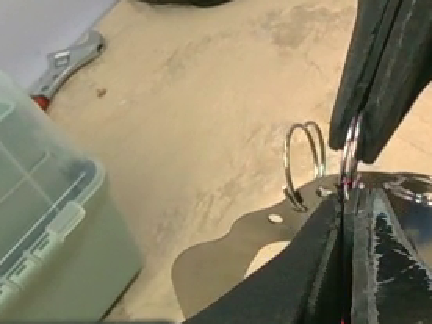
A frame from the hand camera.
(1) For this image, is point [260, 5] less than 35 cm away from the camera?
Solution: No.
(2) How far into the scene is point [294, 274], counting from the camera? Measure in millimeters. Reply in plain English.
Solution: The camera is separated from point [294, 274] by 103 mm.
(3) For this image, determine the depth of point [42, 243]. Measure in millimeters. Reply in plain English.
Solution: The distance between the lens and point [42, 243] is 488 mm.
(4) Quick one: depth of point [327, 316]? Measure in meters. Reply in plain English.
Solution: Relative to the camera, point [327, 316] sits at a depth of 0.102 m.
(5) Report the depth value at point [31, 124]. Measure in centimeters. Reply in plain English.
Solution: From the viewpoint of this photo, point [31, 124] is 48.4 cm away.
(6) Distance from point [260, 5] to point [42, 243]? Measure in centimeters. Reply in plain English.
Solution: The vector from point [42, 243] to point [260, 5] has a length of 44.6 cm.
